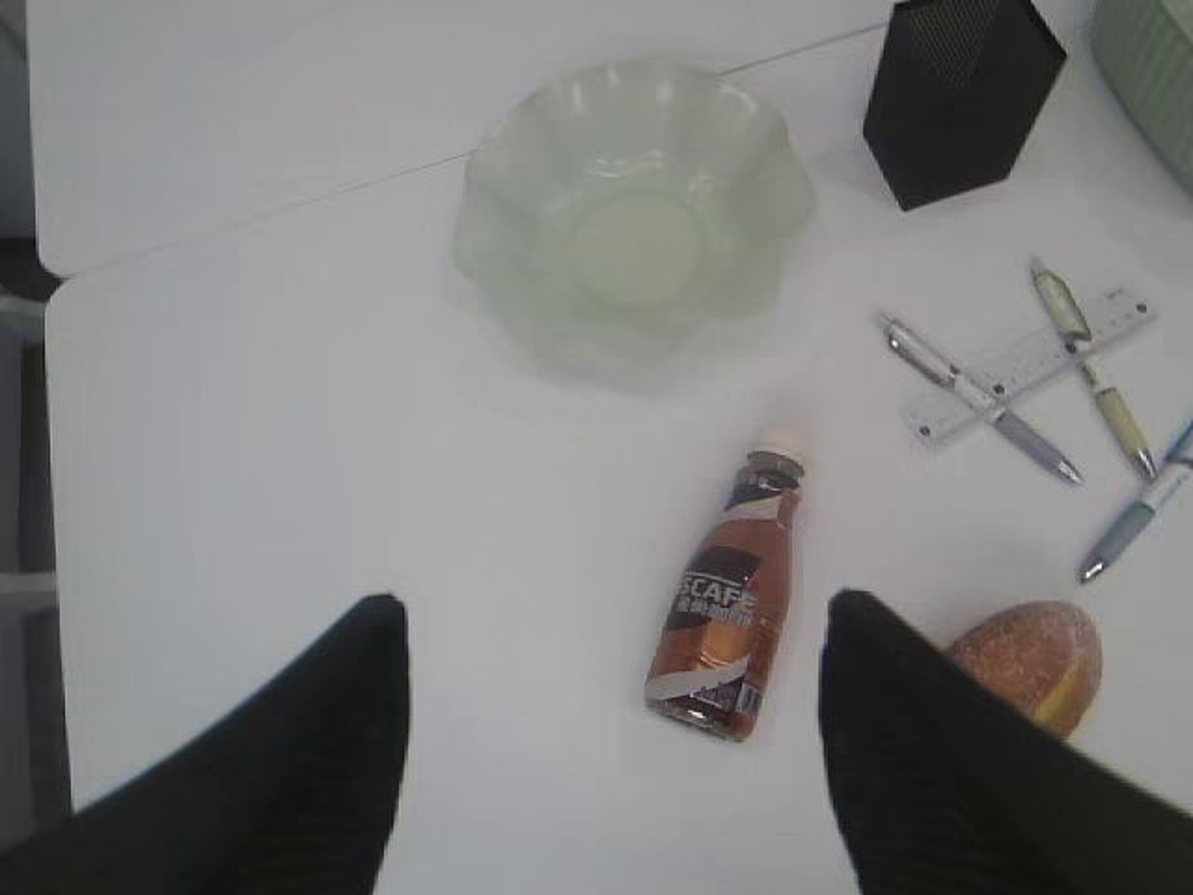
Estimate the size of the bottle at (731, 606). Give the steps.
True span ≈ 16.2 cm
Endpoints: (693, 724), (788, 434)
Span in pixels = √((788 - 693)² + (724 - 434)²) = 305 px
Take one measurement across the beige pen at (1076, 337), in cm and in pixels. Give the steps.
True span ≈ 14.8 cm
Endpoints: (1036, 258), (1150, 479)
Span in pixels = √((1150 - 1036)² + (479 - 258)²) = 249 px
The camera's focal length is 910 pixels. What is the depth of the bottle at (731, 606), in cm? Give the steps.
Depth = focal length · true span / span in pixels = 910 · 16.2 / 305 = 48.3 cm
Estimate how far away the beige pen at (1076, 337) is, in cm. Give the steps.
Depth = focal length · true span / span in pixels = 910 · 14.8 / 249 = 54.1 cm
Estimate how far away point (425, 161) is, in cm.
65.2
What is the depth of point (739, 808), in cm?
47.3
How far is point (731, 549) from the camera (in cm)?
46.9
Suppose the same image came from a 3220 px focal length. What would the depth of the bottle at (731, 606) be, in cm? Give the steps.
Depth = focal length · true span / span in pixels = 3220 · 16.2 / 305 = 171.0 cm
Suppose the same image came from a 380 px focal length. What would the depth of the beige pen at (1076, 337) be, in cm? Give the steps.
Depth = focal length · true span / span in pixels = 380 · 14.8 / 249 = 22.6 cm
